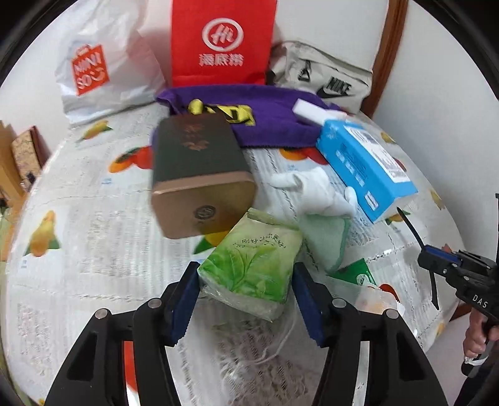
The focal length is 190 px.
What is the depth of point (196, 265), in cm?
11.2
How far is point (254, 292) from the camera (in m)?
0.10
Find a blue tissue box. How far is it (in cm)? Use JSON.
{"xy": [362, 164], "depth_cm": 20.2}
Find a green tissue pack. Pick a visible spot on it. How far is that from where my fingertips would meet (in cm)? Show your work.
Where the fingertips would meet: at (246, 266), depth ~ 13.1 cm
Green tissue pack: at (248, 272), depth ~ 10.8 cm
Ahead = object depth - fingertip depth = 10.8 - 13.1 = -2.3 cm
Right of the fingertips ~ 0.2 cm
Down from the fingertips ~ -0.2 cm
Distance = sqrt(ahead**2 + right**2 + down**2) = sqrt((-2.3)**2 + 0.2**2 + (-0.2)**2) = 2.3 cm
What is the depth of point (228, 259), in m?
0.11
